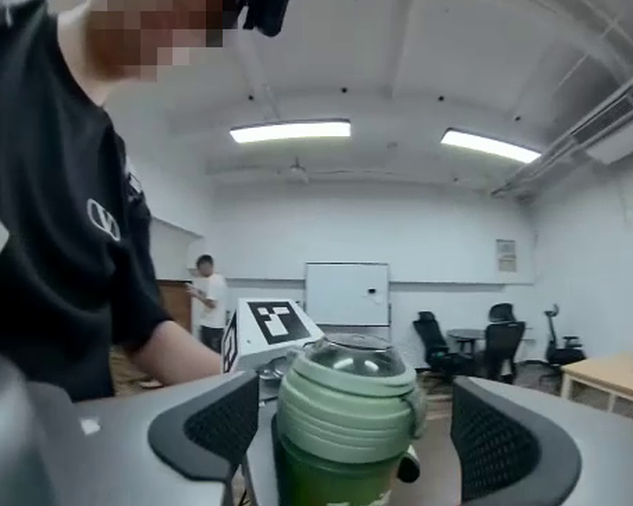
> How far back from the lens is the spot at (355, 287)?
I'd say 296.5 cm.
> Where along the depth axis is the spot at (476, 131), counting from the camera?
Somewhere near 212.1 cm.
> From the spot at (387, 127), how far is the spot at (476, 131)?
Estimated: 121.0 cm.
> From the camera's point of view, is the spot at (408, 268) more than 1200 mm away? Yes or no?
Yes
